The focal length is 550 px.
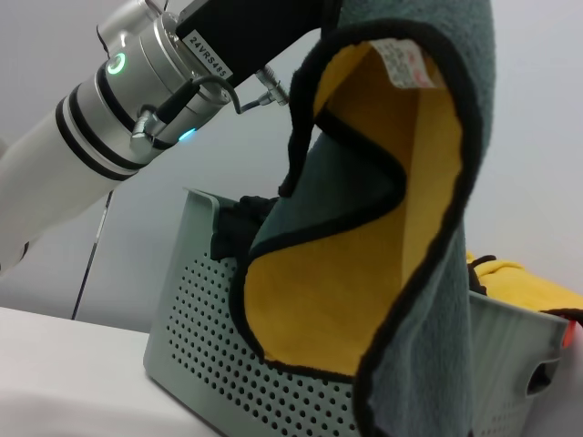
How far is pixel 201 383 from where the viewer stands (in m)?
0.50

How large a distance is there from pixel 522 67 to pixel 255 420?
1.760 feet

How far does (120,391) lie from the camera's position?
0.51 metres

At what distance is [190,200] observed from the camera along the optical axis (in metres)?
0.55

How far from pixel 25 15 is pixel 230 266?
38.7 centimetres

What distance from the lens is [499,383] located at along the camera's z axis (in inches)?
16.02

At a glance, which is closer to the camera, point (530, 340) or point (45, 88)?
point (530, 340)

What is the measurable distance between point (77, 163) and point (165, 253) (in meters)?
0.42

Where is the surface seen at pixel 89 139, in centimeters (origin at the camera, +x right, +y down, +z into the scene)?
(-11.1, -4.3, 29.7)

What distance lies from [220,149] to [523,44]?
41.1cm

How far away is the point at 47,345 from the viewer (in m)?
0.55

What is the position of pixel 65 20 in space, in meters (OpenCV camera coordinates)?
(-0.266, -0.229, 0.638)

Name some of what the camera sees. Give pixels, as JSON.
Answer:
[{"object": "towel", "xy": [346, 272]}, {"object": "small white label", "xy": [404, 65]}]

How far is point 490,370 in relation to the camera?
397mm

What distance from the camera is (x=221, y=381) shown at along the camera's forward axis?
0.49m

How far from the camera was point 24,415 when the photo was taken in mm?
414

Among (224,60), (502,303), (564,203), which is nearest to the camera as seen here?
(224,60)

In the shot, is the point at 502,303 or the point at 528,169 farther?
the point at 528,169
